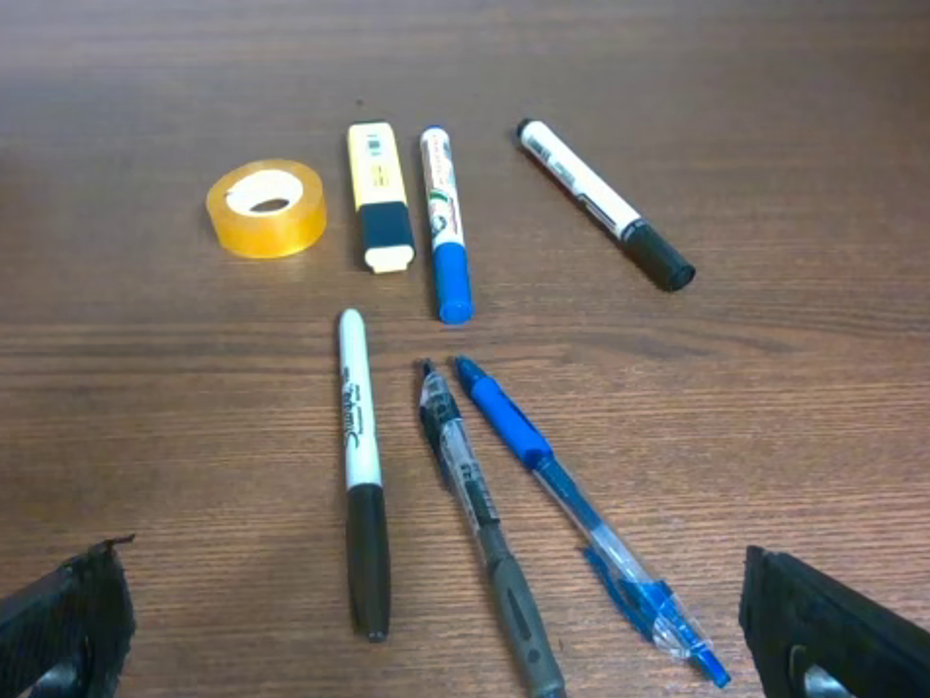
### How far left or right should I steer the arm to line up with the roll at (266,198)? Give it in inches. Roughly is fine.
Left 3 in

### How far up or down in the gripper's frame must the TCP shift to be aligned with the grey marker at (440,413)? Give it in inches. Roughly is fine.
Down 2 in

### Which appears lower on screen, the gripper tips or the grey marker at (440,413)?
The gripper tips

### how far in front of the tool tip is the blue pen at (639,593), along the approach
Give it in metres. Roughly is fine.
0.08 m

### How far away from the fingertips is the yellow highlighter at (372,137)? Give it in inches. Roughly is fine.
12 in

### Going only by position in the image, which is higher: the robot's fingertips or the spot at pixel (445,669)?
The robot's fingertips

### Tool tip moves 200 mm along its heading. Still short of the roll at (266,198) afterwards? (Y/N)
Y

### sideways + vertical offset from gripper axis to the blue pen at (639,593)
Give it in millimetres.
Right 62 mm, down 81 mm

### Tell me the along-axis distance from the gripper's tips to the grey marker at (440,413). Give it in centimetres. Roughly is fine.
14 cm

